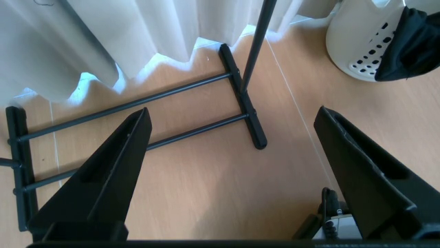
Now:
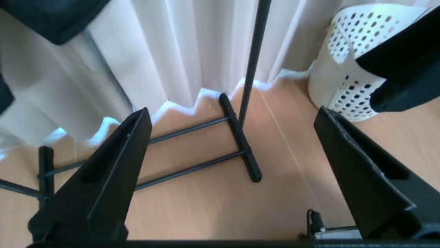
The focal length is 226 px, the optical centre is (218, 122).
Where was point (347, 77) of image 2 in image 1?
[385, 25]
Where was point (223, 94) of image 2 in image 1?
[224, 45]
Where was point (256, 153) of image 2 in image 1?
[261, 116]
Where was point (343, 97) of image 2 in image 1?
[372, 52]
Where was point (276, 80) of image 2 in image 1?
[288, 29]
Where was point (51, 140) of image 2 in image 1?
[20, 99]
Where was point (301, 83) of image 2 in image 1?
[317, 33]
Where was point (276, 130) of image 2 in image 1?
[284, 90]
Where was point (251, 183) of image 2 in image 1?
[254, 150]
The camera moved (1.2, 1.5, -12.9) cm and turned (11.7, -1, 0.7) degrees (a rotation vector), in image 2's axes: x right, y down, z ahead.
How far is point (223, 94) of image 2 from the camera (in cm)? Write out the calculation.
In image 1: (224, 45)
Lens distortion: small
Without the rotation = (224, 45) rotated by (-11.7, 1, -0.7) degrees = (227, 94)
Shift in x = 227 - 223 = 4 px, too small to triangulate
Estimated depth: about 100.4 cm
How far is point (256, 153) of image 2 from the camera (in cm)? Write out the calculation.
In image 1: (261, 116)
Lens distortion: small
Without the rotation = (261, 116) rotated by (-11.7, 1, -0.7) degrees = (266, 162)
Shift in x = 266 - 256 = 10 px
Pixels from centre = 266 - 218 = 48 px
Depth = (focal length * move right - pixels from centre * move ahead) / shift = (226 * 1.2 - 48 * (-12.9)) / 10 = (271.2 - (-619.2)) / 10 = 890.4 / 10 = 89.0 cm
